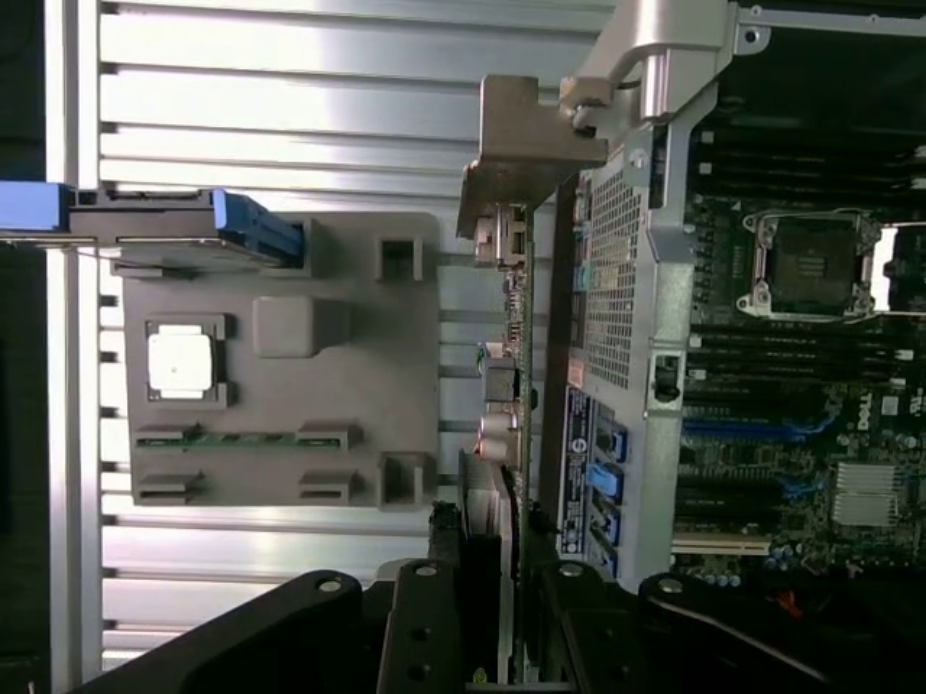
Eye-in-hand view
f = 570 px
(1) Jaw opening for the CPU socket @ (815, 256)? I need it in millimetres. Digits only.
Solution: 81
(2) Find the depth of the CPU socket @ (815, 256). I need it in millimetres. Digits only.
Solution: 390
